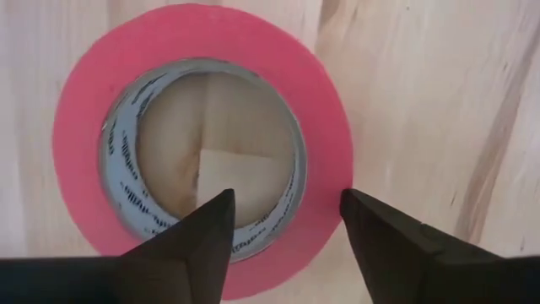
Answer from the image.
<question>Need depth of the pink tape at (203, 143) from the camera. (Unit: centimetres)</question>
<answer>About 12.8cm.</answer>
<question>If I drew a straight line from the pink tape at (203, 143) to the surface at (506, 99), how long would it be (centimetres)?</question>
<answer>About 13.6cm apart.</answer>
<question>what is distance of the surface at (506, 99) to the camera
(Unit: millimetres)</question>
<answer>118mm, roughly.</answer>
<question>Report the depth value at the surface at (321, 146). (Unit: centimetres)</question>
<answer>Looks like 9.9cm.</answer>
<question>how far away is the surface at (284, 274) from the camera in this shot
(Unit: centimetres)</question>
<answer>The camera is 11.3cm from the surface at (284, 274).</answer>
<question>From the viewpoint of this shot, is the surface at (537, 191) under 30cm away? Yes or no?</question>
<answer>yes</answer>
